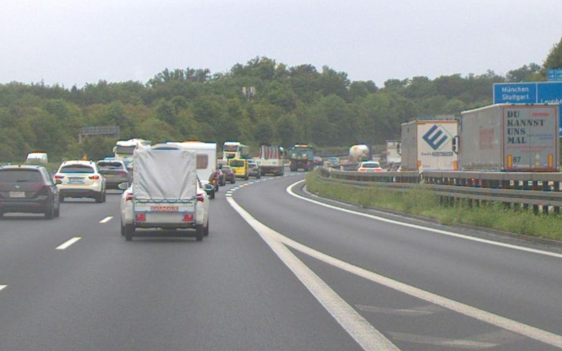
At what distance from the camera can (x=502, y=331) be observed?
20.4 meters

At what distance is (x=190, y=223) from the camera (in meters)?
43.8

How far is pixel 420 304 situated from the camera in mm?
24276

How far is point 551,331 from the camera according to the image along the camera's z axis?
66.7 ft

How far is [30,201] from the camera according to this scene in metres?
58.8

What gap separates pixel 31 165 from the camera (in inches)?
2331

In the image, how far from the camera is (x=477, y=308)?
76.9ft

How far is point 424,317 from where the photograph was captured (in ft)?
72.6

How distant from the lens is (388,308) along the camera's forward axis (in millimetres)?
23540
